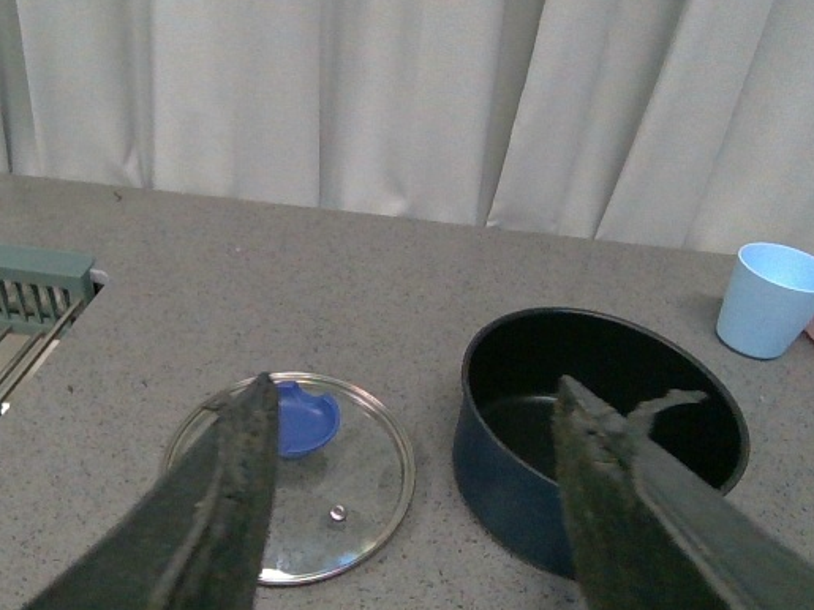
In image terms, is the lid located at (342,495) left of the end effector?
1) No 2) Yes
2)
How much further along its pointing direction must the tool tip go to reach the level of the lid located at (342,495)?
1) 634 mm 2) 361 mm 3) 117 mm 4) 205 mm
4)
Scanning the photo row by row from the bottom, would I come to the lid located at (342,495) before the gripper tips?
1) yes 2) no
1)
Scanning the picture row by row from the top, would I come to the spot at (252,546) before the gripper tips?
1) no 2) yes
1)
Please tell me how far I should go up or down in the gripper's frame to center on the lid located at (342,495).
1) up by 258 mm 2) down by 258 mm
2)
